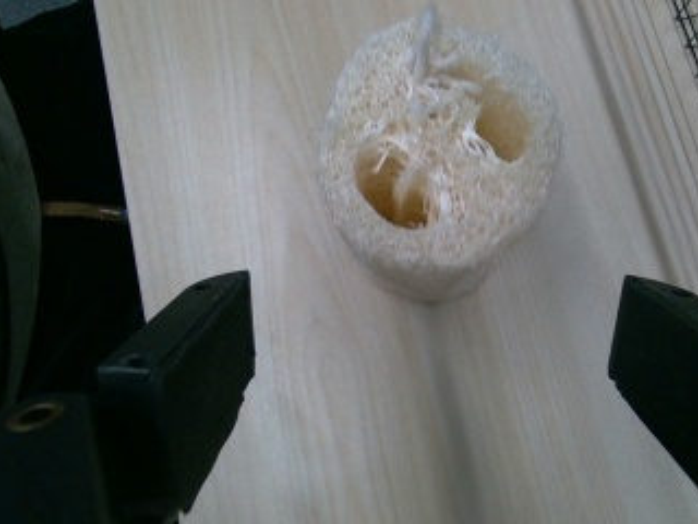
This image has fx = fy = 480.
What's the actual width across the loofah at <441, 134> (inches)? 2 inches
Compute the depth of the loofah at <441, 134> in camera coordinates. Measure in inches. 5 inches
